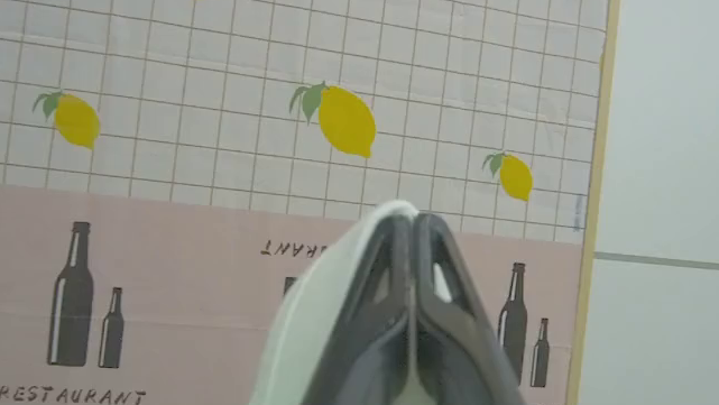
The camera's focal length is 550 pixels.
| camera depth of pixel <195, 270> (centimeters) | 74 |
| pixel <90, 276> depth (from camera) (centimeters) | 71 |
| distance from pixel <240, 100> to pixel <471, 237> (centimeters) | 38 |
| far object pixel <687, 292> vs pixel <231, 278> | pixel <687, 292> |
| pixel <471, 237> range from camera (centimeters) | 81 |
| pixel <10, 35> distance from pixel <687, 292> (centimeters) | 123 |
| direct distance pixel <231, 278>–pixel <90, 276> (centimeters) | 17 |
